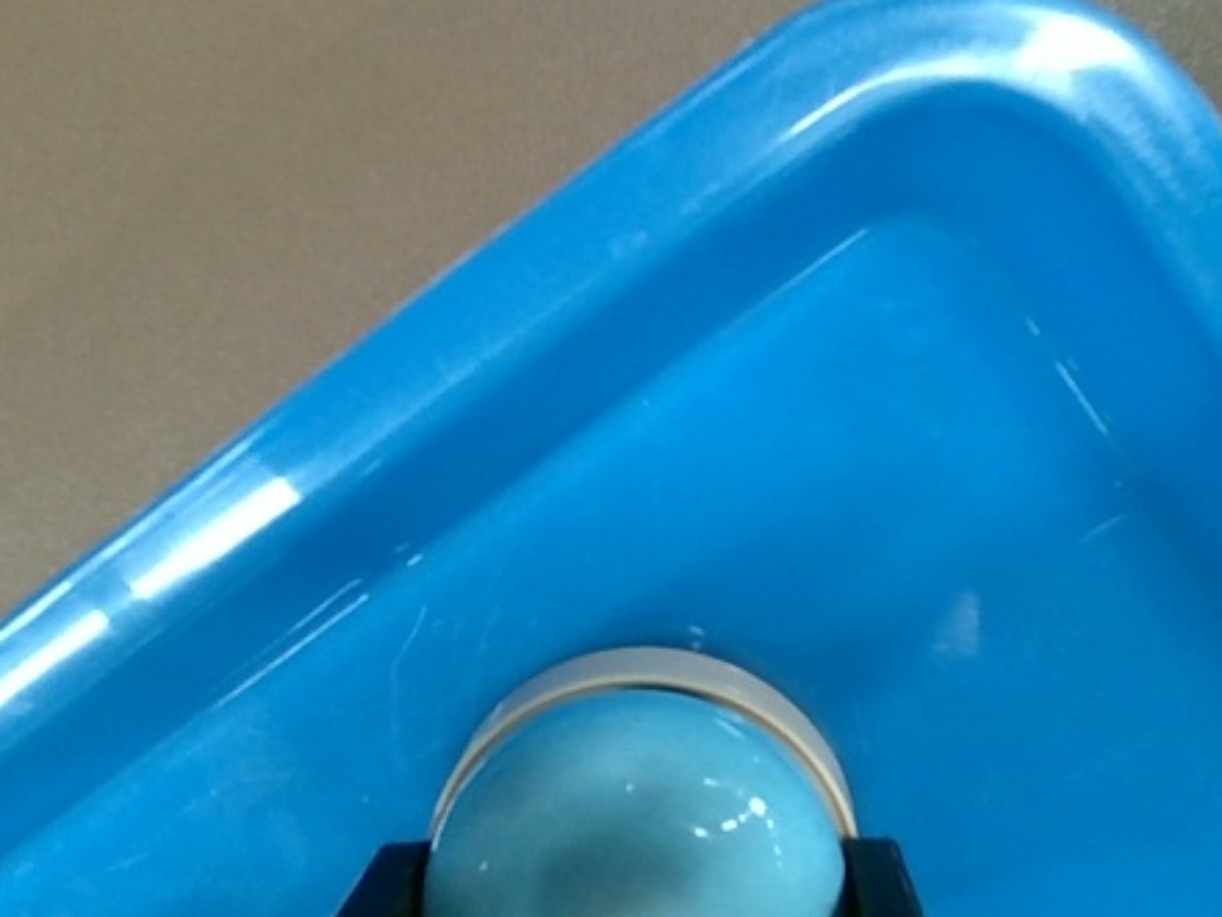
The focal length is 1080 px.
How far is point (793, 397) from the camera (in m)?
0.16
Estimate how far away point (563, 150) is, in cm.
15.5
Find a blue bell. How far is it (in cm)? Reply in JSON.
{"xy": [630, 915], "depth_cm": 12.5}
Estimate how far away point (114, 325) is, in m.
0.16
